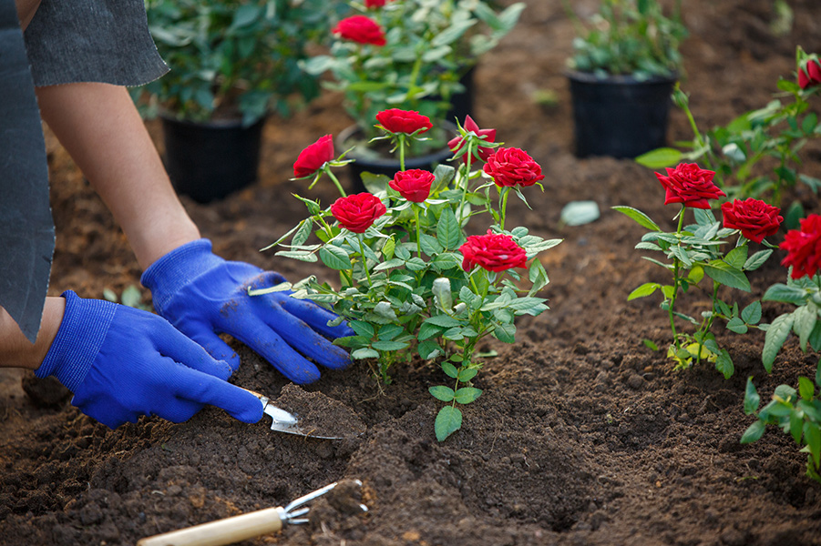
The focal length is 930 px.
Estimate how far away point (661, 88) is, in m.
1.284
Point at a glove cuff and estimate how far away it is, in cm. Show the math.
Position in the image: (77, 339)
Edges: (59, 380), (96, 299)
Size in the image = sqrt((96 - 59)**2 + (380 - 299)**2) = 89 px
Actual size ~ 7.6 cm
Distance = focal length * actual size / size in the image = 930 * 7.6 / 89 = 79.4 cm
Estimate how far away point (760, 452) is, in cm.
77.0
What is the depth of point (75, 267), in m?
1.173
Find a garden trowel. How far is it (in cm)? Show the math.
Position in the image: (287, 419)
Edges: (246, 389), (341, 439)
Size in the image = sqrt((341 - 246)**2 + (439 - 389)**2) = 107 px
Actual size ~ 9.0 cm
Distance = focal length * actual size / size in the image = 930 * 9.0 / 107 = 78.2 cm
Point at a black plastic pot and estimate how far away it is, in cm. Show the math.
Position in the image: (386, 162)
Edges: (346, 157), (452, 155)
Size in the image = sqrt((452 - 346)**2 + (157 - 155)**2) = 106 px
Actual size ~ 13.5 cm
Distance = focal length * actual size / size in the image = 930 * 13.5 / 106 = 118.4 cm
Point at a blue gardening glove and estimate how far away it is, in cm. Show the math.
Position in the image: (137, 366)
Edges: (55, 338), (261, 408)
Size in the image = sqrt((261 - 55)**2 + (408 - 338)**2) = 218 px
Actual size ~ 18.6 cm
Distance = focal length * actual size / size in the image = 930 * 18.6 / 218 = 79.3 cm
